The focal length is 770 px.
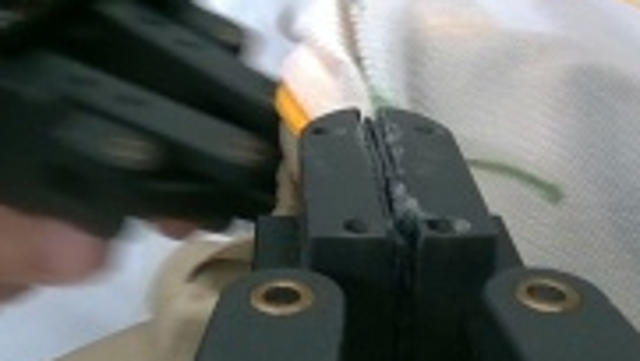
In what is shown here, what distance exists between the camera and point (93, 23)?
16.5 cm

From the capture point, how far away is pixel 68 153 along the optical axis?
13.4 centimetres

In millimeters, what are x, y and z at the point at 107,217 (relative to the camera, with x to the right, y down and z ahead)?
(-38, 7, 139)

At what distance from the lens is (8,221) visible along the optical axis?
155 millimetres

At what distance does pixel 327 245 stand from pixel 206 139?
7.2cm

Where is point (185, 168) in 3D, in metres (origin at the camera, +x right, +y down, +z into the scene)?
(-0.025, -0.002, 0.142)

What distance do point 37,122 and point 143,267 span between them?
0.586 feet

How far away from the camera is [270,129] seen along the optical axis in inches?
6.54

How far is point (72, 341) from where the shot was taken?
0.959ft

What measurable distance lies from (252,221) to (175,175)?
19 mm

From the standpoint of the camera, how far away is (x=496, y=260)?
0.270ft

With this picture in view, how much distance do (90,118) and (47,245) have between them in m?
0.033

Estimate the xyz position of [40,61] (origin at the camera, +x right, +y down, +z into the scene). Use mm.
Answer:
(-53, -22, 144)

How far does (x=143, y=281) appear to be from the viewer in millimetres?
301

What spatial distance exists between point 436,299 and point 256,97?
0.095 metres

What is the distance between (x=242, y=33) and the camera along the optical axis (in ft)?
0.593

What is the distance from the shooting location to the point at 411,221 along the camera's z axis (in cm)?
8.4

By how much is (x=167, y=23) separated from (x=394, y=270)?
10.9cm
